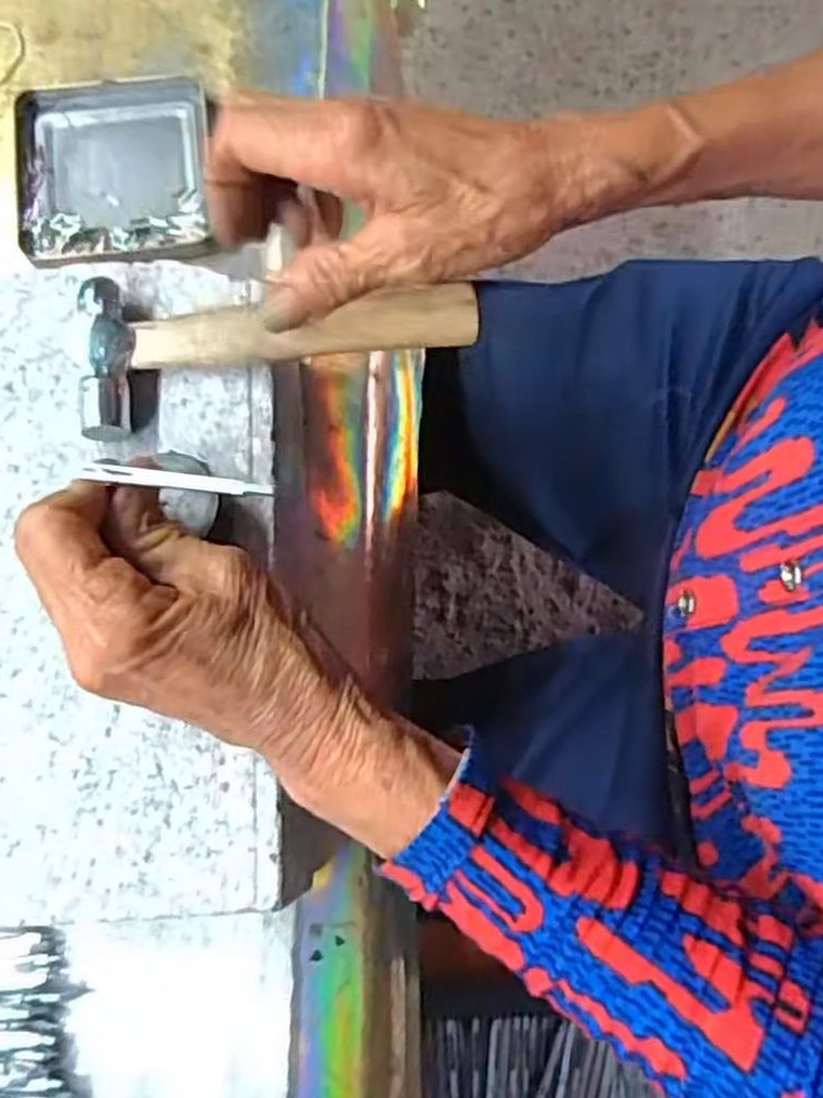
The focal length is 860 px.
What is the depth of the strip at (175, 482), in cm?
25.6
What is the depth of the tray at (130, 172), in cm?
43.9
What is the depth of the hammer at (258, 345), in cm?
32.8
